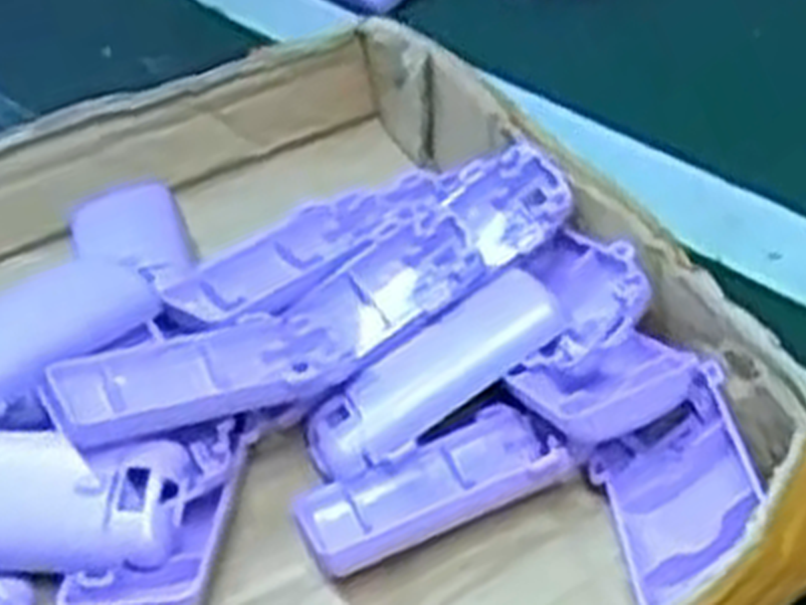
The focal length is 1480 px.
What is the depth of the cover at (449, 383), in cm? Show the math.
Edge pixels: (315, 465), (548, 289)
Real span: about 9.8 cm
Apparent span = sqrt((548 - 315)^2 + (465 - 289)^2) = 292 px
Depth = focal length * real span / apparent span = 1480 * 9.8 / 292 = 49.7 cm
